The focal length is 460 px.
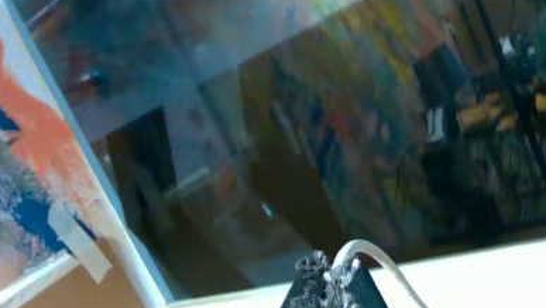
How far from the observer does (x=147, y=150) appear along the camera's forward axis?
1057 mm

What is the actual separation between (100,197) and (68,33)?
378 millimetres

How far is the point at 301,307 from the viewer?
7.3 centimetres

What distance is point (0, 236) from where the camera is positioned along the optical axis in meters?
0.97

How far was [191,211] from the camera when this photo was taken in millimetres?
1058

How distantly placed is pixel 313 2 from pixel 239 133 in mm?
303

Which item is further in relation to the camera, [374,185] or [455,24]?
[374,185]

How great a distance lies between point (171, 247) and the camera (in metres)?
1.13

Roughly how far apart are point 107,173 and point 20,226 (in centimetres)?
21.7

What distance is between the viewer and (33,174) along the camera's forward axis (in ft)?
3.41

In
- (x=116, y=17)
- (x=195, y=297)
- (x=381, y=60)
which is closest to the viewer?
(x=381, y=60)

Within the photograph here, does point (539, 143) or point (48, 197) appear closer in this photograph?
point (539, 143)

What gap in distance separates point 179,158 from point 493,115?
64.3 centimetres

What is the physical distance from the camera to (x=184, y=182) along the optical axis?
1039 mm

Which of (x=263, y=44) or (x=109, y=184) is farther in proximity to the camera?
(x=109, y=184)

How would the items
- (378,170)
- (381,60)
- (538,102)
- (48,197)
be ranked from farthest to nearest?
1. (48,197)
2. (378,170)
3. (381,60)
4. (538,102)

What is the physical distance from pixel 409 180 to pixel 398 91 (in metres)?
0.16

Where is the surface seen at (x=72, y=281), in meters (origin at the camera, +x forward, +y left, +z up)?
(1.029, 0.419, -0.269)

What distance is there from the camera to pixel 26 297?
3.135 ft

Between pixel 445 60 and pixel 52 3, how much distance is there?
2.760ft

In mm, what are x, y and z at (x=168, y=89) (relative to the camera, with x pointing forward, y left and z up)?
(967, 211, 133)

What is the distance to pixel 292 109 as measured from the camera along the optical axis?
84.6 cm

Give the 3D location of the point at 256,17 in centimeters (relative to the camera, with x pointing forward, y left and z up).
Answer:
(81.5, 2.8, 24.3)
